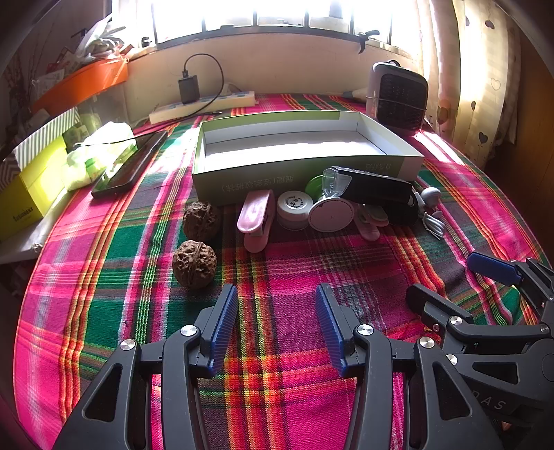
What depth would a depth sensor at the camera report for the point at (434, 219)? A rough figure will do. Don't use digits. one hundred fifty-eight millimetres
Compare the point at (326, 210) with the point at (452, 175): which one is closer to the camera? the point at (326, 210)
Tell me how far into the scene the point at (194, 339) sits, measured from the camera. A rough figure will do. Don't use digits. seventy millimetres
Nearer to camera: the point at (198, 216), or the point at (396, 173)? the point at (198, 216)
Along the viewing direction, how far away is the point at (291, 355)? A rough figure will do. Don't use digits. one hundred three millimetres
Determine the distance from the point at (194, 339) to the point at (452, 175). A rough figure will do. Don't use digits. three hundred seventy-five millimetres
